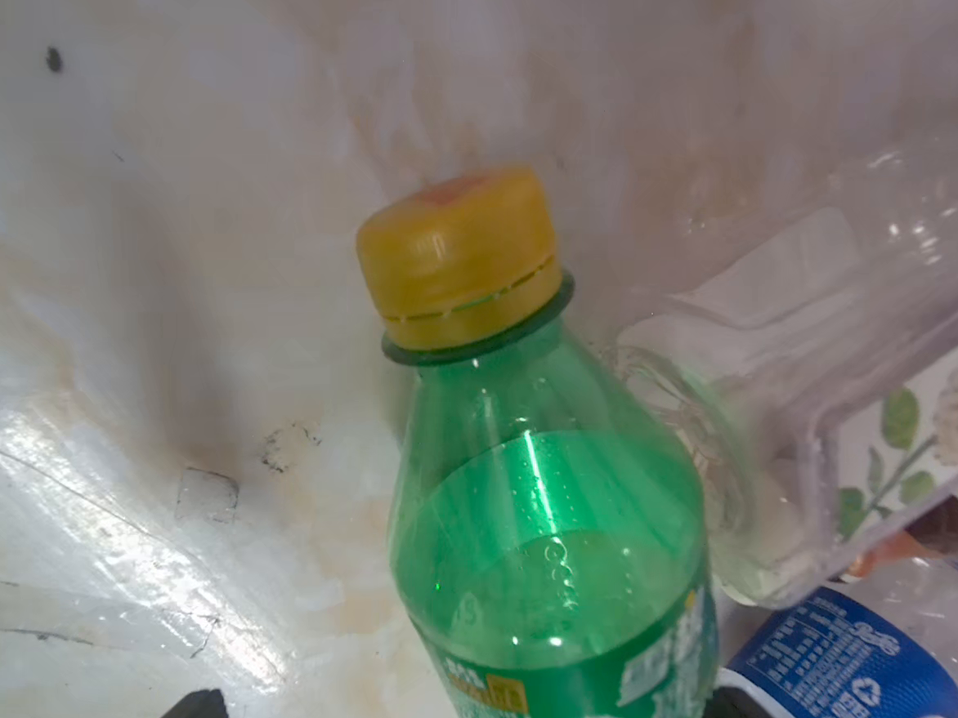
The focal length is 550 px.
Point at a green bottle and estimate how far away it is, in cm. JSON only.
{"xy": [546, 515], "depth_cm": 8.6}
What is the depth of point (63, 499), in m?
0.109
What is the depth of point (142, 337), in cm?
10.4
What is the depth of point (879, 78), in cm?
14.1
